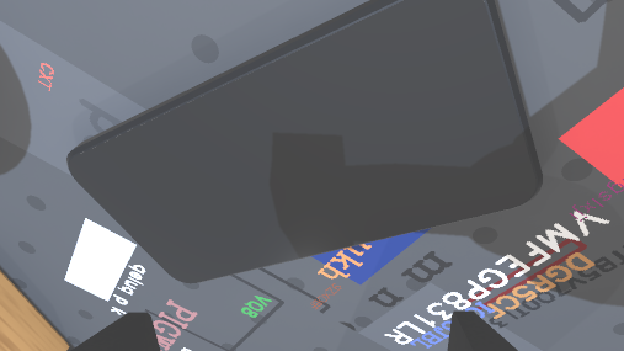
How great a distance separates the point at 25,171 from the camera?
6.73 inches

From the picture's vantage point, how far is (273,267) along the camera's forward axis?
17.4cm

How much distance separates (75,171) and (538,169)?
0.15 metres

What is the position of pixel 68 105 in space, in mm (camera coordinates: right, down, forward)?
(-80, -23, 146)

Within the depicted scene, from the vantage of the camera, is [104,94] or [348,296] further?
[348,296]

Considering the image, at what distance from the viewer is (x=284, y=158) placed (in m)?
0.13

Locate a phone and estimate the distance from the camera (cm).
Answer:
[326, 138], 12.2 cm

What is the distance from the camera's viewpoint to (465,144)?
11.4 cm

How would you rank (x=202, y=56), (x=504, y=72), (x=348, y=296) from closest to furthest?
1. (x=504, y=72)
2. (x=202, y=56)
3. (x=348, y=296)

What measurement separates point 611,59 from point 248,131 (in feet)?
0.31

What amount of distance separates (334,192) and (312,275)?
5.2cm

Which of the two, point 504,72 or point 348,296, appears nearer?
point 504,72

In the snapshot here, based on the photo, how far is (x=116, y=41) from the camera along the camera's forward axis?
128mm

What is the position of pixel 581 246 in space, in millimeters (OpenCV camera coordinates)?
(88, 23, 135)

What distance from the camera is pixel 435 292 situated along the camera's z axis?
0.16 m

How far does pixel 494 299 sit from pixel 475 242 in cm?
3.1

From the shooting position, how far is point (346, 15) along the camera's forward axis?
10.4 centimetres

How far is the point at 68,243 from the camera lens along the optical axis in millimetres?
193
